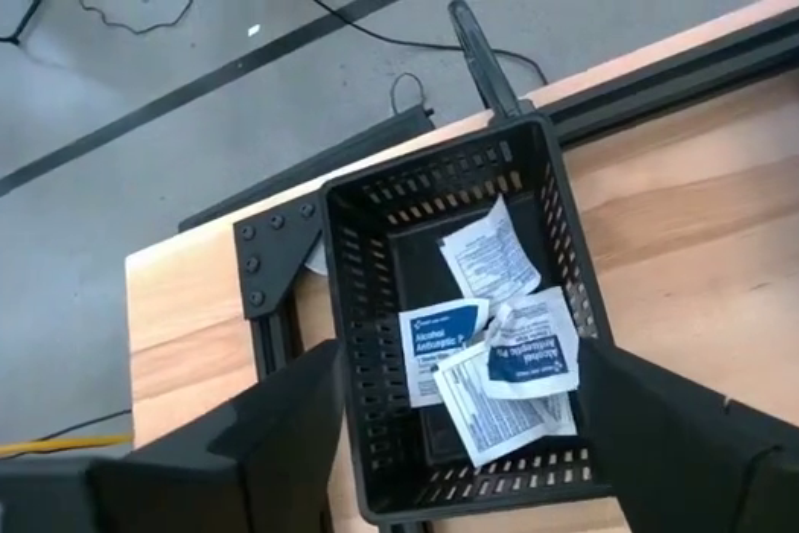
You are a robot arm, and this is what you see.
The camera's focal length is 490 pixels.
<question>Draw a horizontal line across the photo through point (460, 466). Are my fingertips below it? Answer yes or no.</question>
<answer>no</answer>
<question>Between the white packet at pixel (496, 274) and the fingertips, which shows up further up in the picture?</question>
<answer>the white packet at pixel (496, 274)</answer>
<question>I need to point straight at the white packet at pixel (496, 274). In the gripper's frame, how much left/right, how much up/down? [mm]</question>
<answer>28 to the right / 28 down</answer>
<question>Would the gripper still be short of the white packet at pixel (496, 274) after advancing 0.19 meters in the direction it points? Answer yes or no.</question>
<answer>no</answer>
